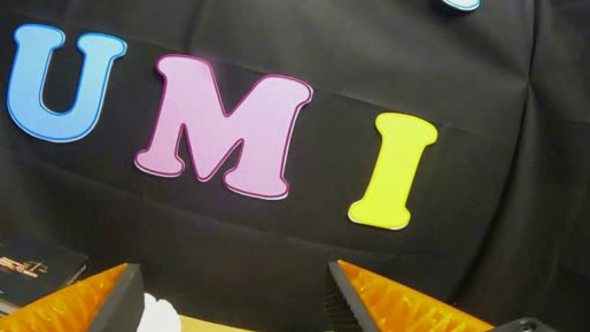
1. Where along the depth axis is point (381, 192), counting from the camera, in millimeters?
Its depth is about 885 mm.
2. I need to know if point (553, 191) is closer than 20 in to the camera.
No
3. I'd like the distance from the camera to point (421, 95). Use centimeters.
About 86.5 cm from the camera.
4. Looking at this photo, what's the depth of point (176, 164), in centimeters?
82.3 cm, roughly.
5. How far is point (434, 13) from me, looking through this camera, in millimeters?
Point (434, 13) sits about 841 mm away.
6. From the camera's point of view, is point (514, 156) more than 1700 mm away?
No
